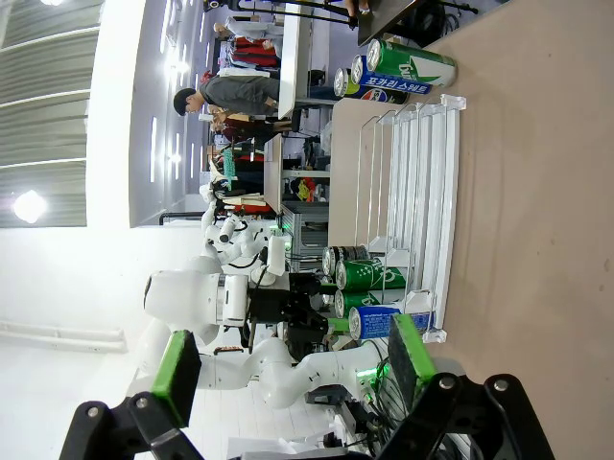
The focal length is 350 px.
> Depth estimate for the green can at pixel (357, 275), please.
57.3 centimeters
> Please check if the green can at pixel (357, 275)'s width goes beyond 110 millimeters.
No
